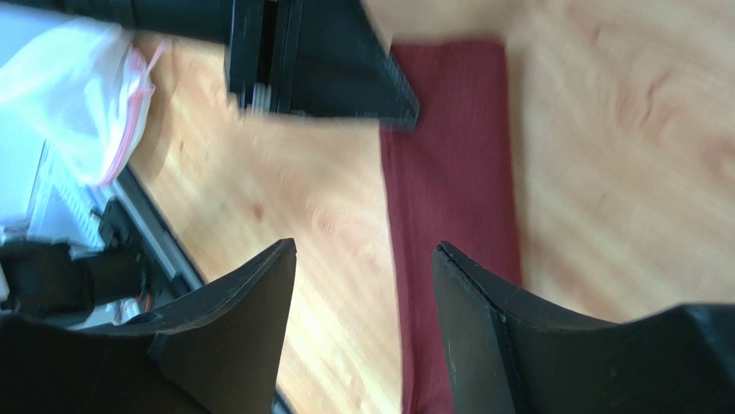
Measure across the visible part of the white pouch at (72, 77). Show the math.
Real size ≈ 14.5 cm
Edges: (31, 40), (139, 138)
Size in pixels = sqrt((139 - 31)^2 + (138 - 40)^2) = 146 px
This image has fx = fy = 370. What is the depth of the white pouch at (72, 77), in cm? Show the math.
Depth = focal length * real size / size in pixels = 370 * 14.5 / 146 = 36.7 cm
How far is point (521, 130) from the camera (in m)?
0.22
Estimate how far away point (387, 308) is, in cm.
28.2
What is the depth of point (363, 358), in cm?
29.8
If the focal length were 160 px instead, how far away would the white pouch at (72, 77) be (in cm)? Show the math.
Depth = focal length * real size / size in pixels = 160 * 14.5 / 146 = 15.9 cm
